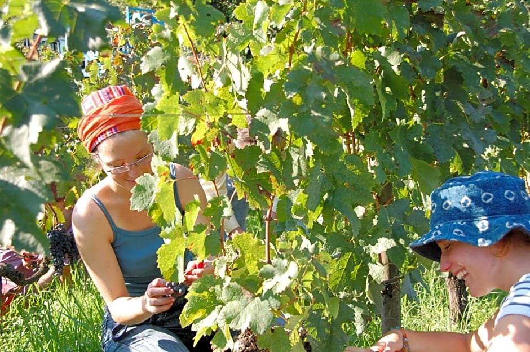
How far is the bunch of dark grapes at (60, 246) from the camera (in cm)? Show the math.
Endpoints: (49, 230), (61, 274)
Physical span ≈ 11.8 cm
Apparent span = √((61 − 49)² + (274 − 230)²) = 46 px
Focal length ≈ 2040 px
Depth = focal length × physical span / apparent span = 2040 × 11.8 / 46 = 523.3 cm
